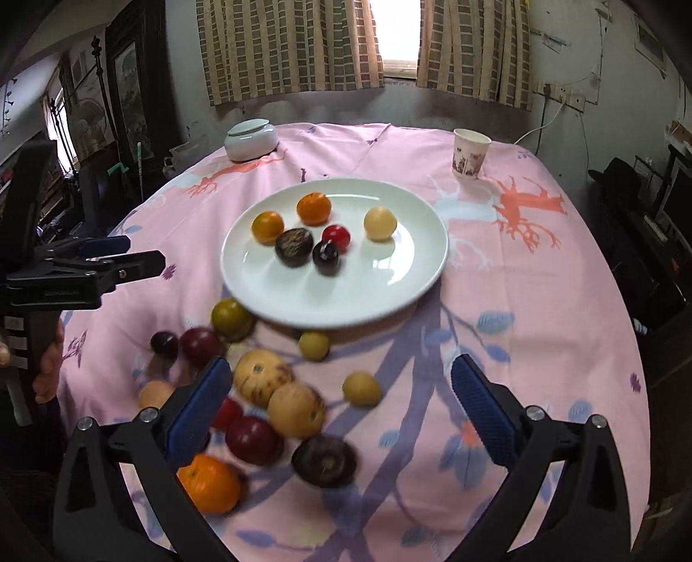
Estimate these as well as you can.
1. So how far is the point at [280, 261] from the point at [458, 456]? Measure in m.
about 0.263 metres
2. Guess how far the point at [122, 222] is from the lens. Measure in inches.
about 16.7 inches
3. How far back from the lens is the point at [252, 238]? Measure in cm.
about 32.7 centimetres
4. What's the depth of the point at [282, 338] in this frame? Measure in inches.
about 9.3 inches
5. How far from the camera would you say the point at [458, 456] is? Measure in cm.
about 14.9 centimetres
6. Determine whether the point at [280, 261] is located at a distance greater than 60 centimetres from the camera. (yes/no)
no
